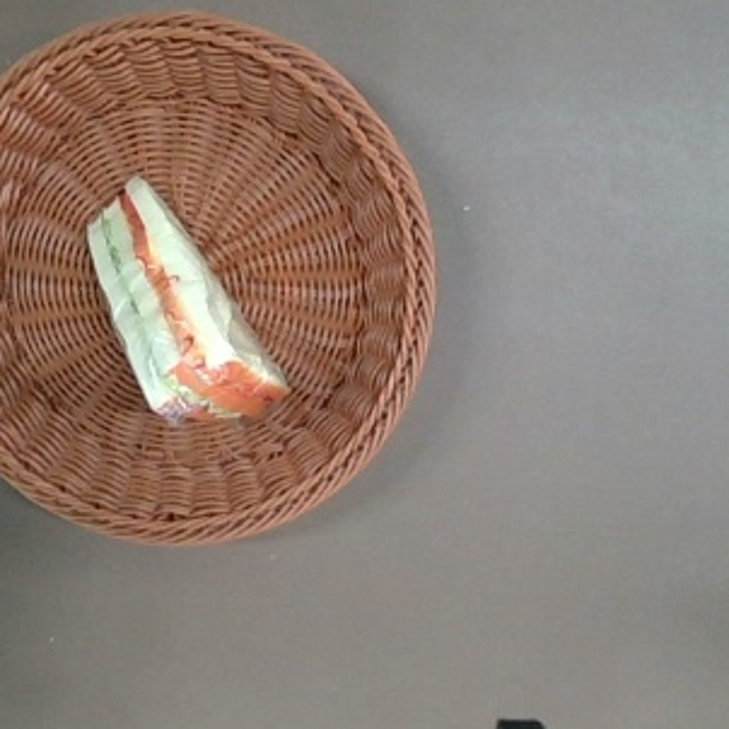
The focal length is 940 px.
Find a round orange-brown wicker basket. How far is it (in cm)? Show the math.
Position in the image: (13, 167)
Edge pixels: (175, 15), (175, 541)
Size in the image = 541 - 15 = 526 px
Real size ≈ 28.9 cm
Distance = focal length · real size / size in the image = 940 · 28.9 / 526 = 51.6 cm
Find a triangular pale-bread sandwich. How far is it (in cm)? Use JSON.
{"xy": [179, 305], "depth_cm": 47.3}
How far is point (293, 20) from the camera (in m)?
0.539
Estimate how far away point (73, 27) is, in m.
0.545
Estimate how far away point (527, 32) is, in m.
0.535
